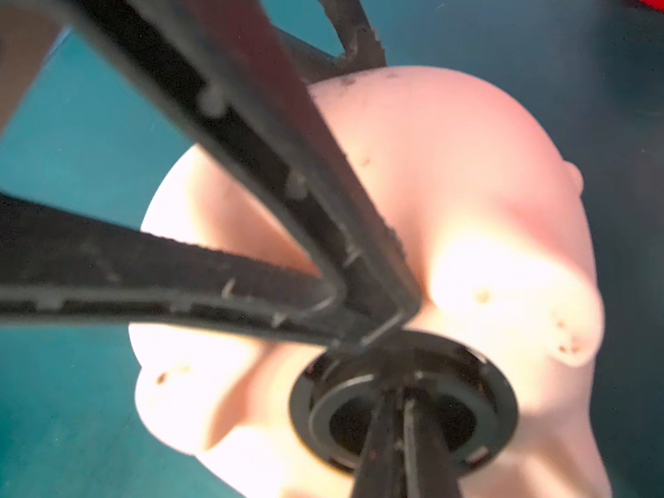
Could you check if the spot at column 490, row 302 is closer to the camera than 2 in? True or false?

False

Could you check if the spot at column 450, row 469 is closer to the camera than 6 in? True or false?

True

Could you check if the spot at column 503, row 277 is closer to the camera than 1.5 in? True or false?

False

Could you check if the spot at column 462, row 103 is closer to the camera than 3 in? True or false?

False

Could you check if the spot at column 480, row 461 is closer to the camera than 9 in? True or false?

True

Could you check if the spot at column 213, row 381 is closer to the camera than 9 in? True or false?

True

